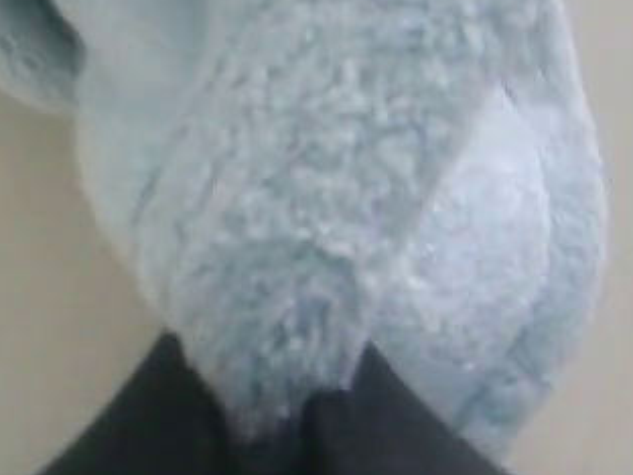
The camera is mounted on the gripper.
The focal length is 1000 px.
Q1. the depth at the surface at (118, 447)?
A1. 8.0 cm

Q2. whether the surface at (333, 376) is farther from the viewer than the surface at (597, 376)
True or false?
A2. false

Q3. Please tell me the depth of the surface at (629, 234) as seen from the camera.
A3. 23.5 cm

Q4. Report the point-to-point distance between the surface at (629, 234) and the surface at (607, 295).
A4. 1.6 cm

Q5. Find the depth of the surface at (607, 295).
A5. 23.1 cm

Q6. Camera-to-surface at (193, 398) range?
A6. 8.8 cm

